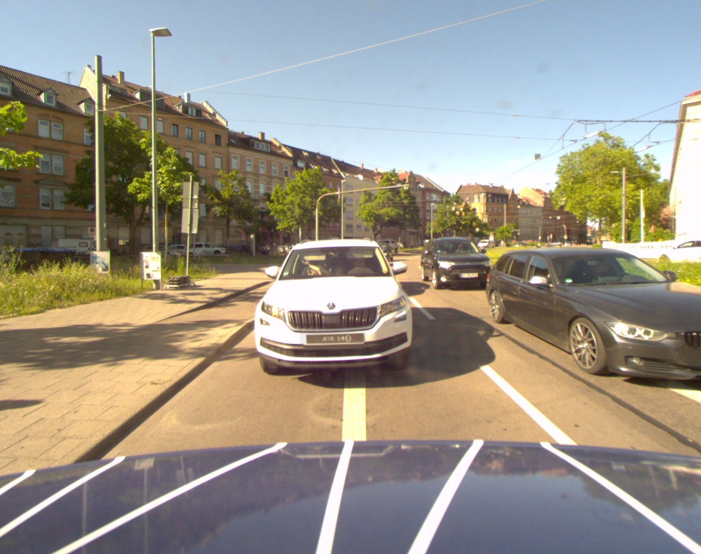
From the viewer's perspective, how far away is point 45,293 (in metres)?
9.35

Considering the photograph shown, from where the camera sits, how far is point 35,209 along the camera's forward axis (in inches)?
1498

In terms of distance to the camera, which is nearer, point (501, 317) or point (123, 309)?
point (501, 317)

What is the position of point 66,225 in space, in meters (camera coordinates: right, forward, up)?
(-30.10, 40.27, 5.59)

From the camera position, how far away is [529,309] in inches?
223

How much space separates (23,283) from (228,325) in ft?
19.9

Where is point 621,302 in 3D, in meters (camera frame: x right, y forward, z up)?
(3.21, 4.54, -0.29)

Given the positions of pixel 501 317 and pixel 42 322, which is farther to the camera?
pixel 42 322

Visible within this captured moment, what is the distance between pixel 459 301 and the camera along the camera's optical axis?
34.1 ft

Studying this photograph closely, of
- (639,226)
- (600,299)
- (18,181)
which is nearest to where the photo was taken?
(600,299)

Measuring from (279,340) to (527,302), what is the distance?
12.3 feet

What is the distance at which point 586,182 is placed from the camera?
2217 inches

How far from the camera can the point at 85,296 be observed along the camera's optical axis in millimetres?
10327

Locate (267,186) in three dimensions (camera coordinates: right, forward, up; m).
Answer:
(-13.31, 61.22, 14.71)

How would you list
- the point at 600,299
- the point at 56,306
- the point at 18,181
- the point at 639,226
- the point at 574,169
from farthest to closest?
the point at 574,169, the point at 639,226, the point at 18,181, the point at 56,306, the point at 600,299

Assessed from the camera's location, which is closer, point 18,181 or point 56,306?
point 56,306

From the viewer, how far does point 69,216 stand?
40424 mm

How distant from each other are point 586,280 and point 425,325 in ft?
9.81

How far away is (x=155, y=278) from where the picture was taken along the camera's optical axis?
12384mm

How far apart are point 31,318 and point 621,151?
6795cm

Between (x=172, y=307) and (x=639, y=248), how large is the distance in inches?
1189

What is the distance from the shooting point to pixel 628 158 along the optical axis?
179ft

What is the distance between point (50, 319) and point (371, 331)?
7.72 meters
